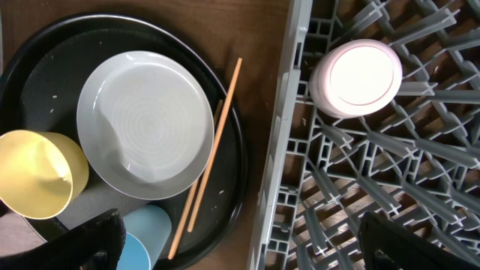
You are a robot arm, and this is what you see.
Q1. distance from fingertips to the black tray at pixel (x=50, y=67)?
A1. 14.4 inches

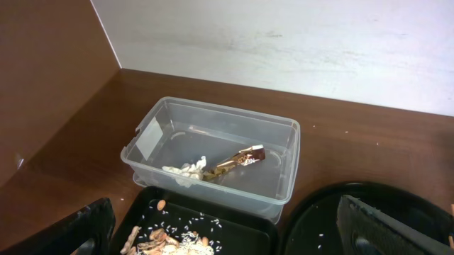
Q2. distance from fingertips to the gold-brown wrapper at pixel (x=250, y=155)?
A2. 16.1 inches

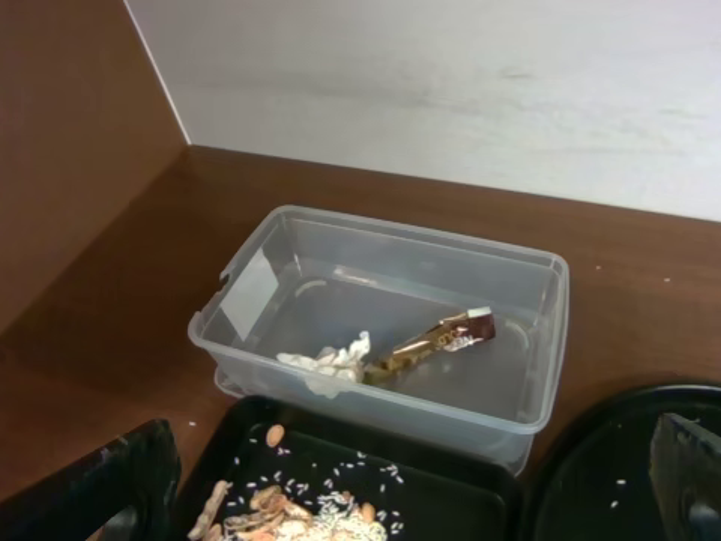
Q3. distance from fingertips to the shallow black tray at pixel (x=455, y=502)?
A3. 14.3 inches

